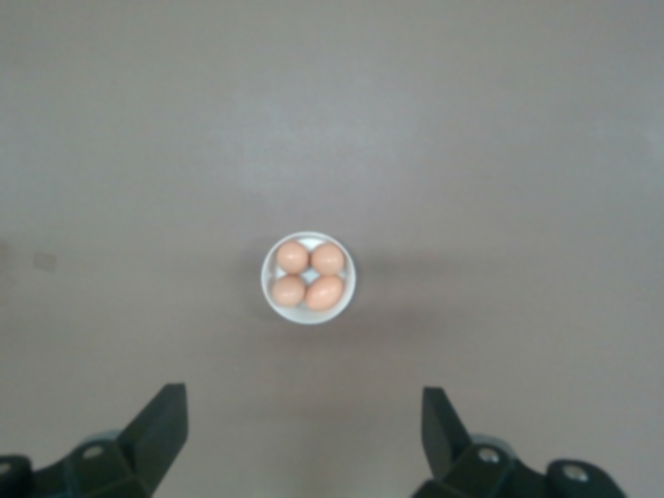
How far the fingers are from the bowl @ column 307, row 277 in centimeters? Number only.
37.7
